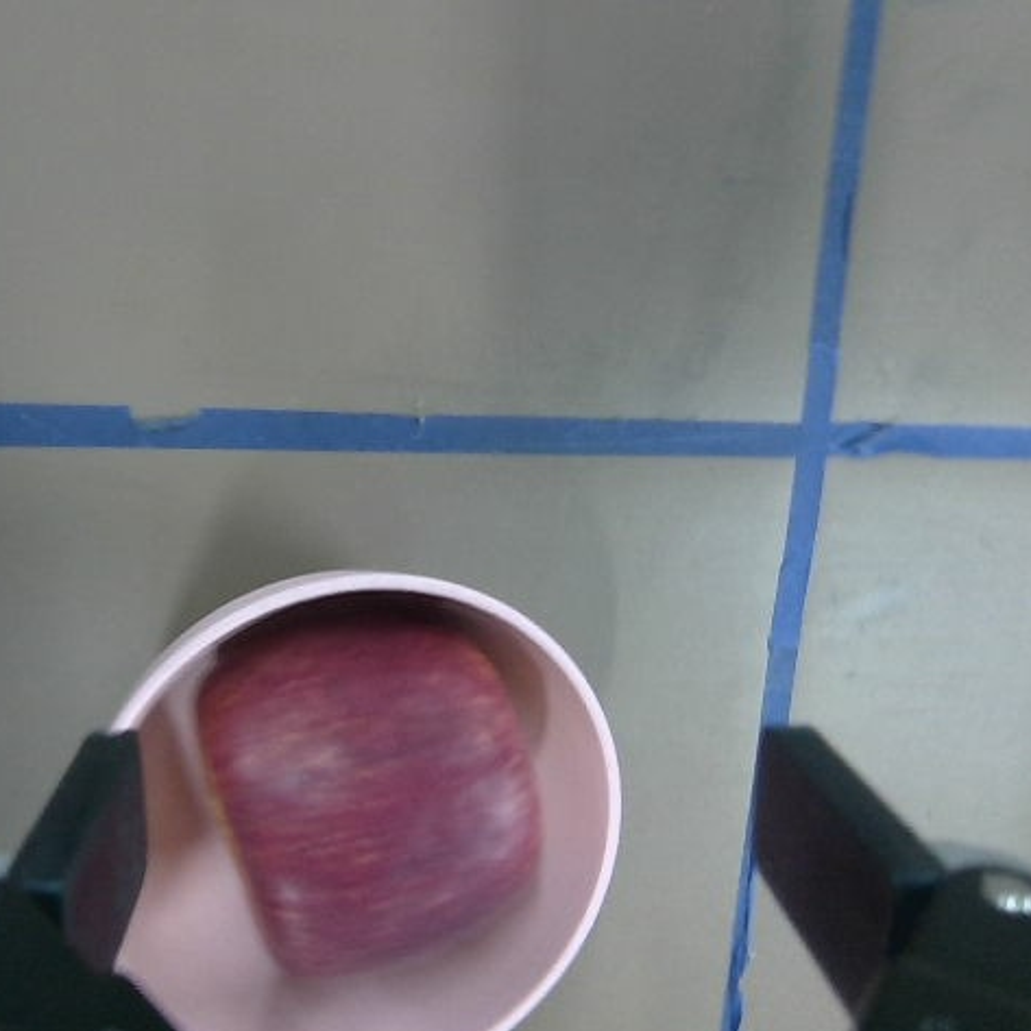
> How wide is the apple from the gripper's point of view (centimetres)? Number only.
6.4
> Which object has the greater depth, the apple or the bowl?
bowl
